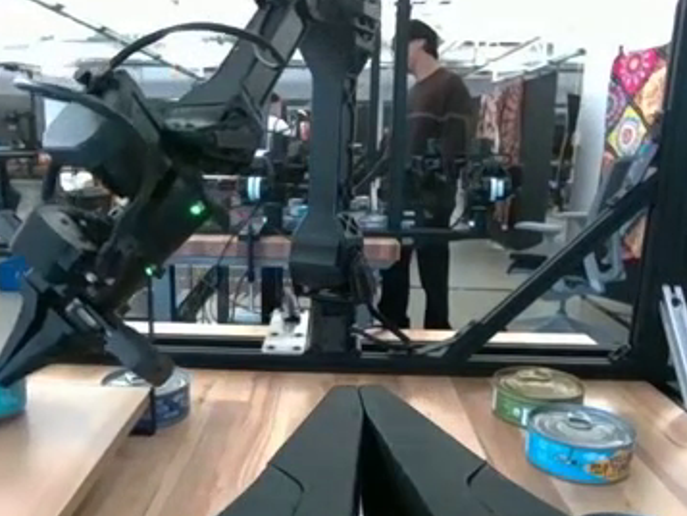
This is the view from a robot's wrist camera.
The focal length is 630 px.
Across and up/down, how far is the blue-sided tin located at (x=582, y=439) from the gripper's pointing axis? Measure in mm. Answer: 208 mm right, 212 mm down
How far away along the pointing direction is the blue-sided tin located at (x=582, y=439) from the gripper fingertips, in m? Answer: approximately 0.333 m
